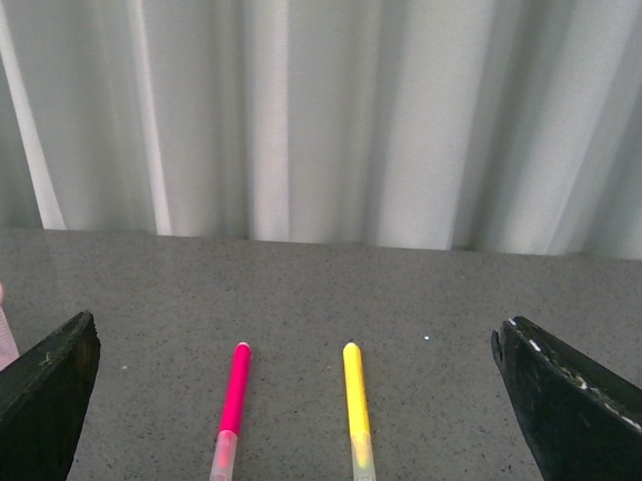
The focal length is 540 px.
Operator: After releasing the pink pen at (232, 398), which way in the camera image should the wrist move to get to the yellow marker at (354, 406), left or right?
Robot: right
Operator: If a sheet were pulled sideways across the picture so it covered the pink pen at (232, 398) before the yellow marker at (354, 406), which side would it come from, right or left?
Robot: left
